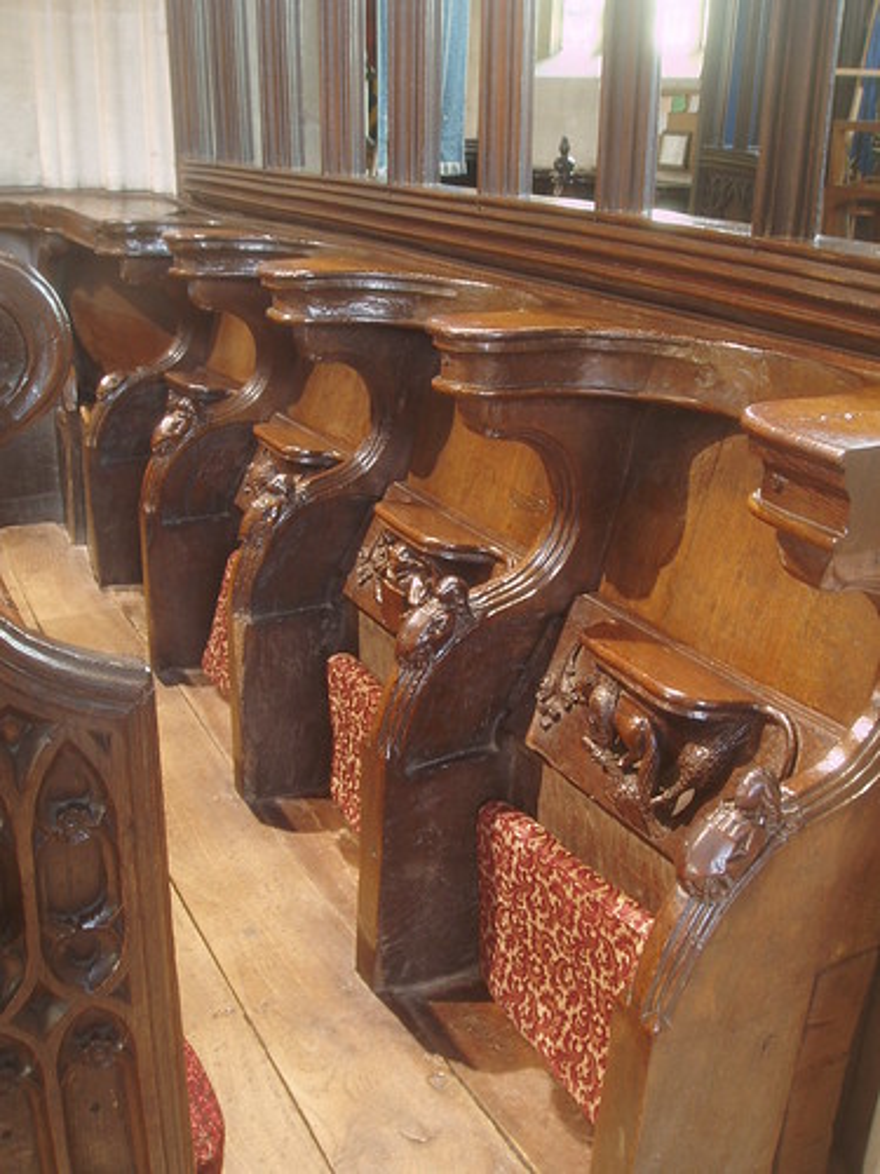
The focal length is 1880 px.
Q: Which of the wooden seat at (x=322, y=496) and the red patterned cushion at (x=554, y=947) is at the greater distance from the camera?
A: the wooden seat
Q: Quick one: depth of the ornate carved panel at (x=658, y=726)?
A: 7.9 ft
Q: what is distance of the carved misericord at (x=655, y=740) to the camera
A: 7.9 ft
